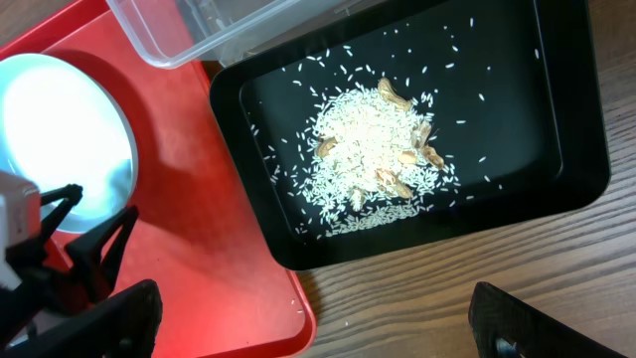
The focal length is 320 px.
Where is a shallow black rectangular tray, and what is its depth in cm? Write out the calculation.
Location: (533, 128)
Opposite edges: (234, 162), (596, 78)
Span in the image = sqrt((596 - 234)^2 + (162 - 78)^2) = 372 px
Real span: about 27.3 cm
Distance = focal length * real span / span in the image = 320 * 27.3 / 372 = 23.5 cm
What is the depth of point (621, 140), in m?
0.251
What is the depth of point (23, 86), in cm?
32.5
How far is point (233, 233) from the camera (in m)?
0.337
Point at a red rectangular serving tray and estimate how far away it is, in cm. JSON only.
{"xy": [237, 309], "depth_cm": 36.5}
